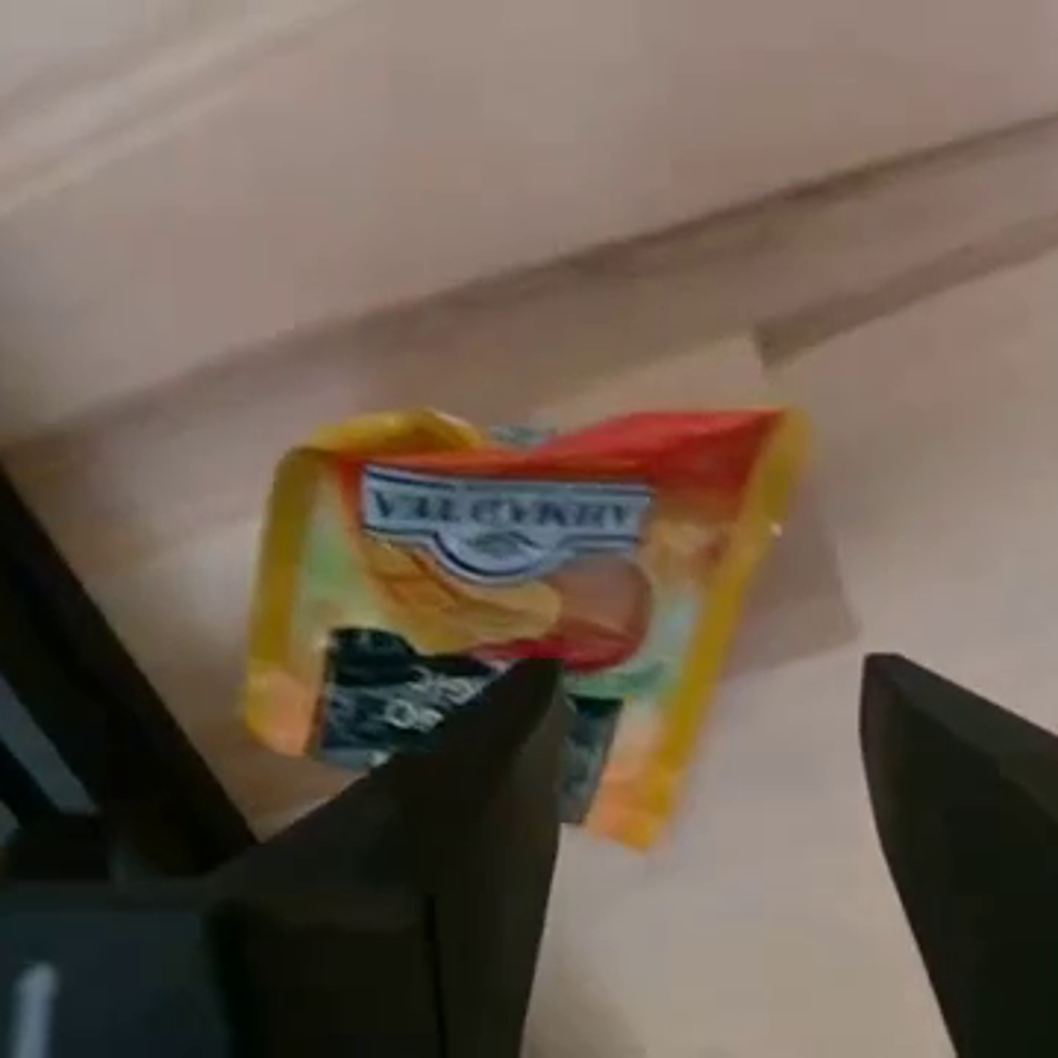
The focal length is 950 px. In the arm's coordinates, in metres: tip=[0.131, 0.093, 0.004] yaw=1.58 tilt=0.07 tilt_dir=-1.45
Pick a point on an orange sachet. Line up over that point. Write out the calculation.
Orange sachet: at (515, 601)
Going straight down, the gripper lands at: (716, 635)
Gap right in the picture ≈ -0.026 m
Gap up in the picture ≈ 0.005 m
Picture right, in the arm's axes = (cos(yaw), sin(yaw)) = (cos(1.58), sin(1.58)) = (-0.009, 1.000)
Picture up, in the arm's axes = (-sin(yaw), cos(yaw)) = (-1.000, -0.009)
Move = gap right * picture right + gap up * picture up = -0.026 * (-0.009, 1.000) + 0.005 * (-1.000, -0.009) = (-0.005, -0.026) m
New position = tip + move = (0.131, 0.093) + (-0.005, -0.026) = (0.126, 0.067) m
Distance to move = sqrt((-0.005)^2 + (-0.026)^2) = 0.026 m
Lined up before moving (within 0.02 m)? 0.026 >= 0.02, so no
